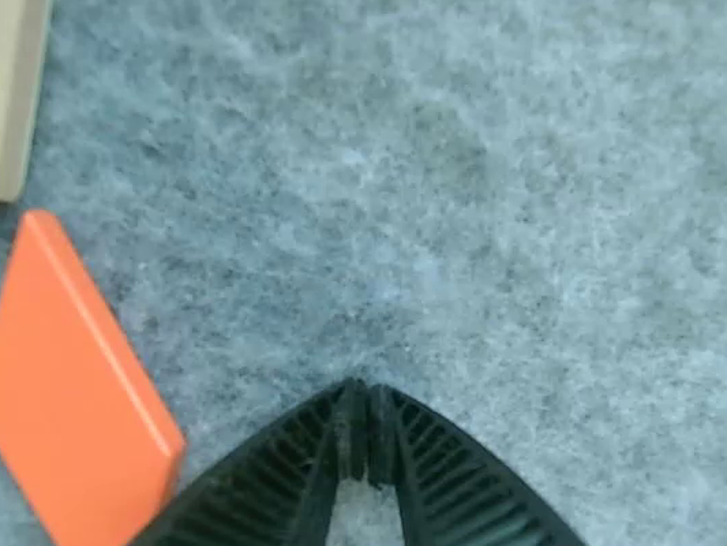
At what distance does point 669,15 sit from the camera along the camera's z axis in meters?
0.13

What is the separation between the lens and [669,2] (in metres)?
0.13

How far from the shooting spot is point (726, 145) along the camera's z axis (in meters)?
0.13

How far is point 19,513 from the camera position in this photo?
0.14m
